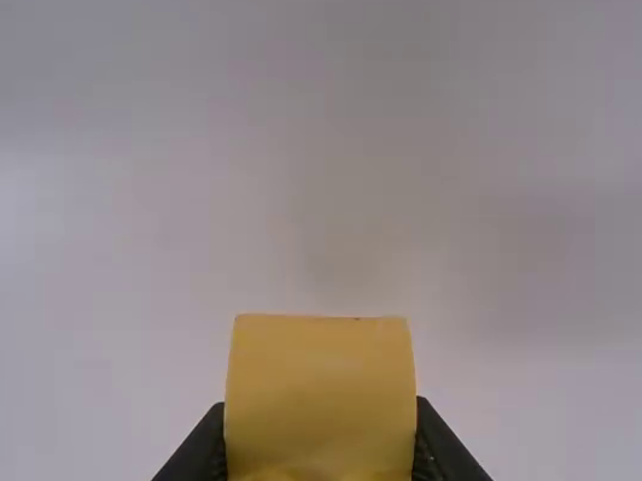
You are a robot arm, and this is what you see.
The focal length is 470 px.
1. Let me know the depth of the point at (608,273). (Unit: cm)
approximately 13.4 centimetres
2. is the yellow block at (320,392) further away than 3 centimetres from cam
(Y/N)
Y
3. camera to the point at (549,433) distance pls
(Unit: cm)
approximately 15.6 centimetres
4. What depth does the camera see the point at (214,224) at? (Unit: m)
approximately 0.142 metres
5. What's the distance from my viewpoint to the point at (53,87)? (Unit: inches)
approximately 5.2 inches
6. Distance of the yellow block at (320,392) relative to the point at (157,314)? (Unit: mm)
approximately 98 millimetres
